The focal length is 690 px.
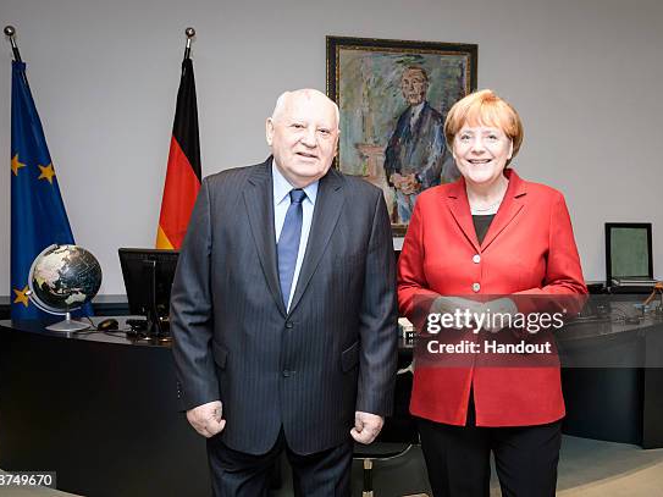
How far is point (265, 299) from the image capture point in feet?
5.26

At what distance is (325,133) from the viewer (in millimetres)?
1631

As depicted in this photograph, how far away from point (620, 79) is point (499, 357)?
5013 mm

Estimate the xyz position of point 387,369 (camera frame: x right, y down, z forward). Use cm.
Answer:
(14, 29, 168)

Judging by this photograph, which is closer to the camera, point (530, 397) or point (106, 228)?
point (530, 397)

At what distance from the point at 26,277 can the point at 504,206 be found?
3.88m

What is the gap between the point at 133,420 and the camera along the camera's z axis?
10.5 ft

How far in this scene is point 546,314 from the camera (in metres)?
1.67

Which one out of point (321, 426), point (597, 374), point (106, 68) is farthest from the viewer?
point (106, 68)

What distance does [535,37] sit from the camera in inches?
228

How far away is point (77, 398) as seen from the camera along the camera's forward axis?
130 inches

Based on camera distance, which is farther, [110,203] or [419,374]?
[110,203]

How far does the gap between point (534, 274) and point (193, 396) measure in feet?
2.88

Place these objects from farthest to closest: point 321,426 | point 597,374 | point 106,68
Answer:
point 106,68
point 597,374
point 321,426

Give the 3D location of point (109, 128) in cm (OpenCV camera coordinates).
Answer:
(-166, -90, 522)

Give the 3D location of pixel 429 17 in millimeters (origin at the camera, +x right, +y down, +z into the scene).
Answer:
(792, -1870, 5598)

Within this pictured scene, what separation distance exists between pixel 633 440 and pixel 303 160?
342 centimetres

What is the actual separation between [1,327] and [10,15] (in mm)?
2634

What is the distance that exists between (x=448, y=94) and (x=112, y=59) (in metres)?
2.62

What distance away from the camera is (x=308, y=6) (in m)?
5.41

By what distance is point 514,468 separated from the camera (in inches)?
67.1

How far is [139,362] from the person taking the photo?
3.18 metres

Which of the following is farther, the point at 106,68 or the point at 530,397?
the point at 106,68
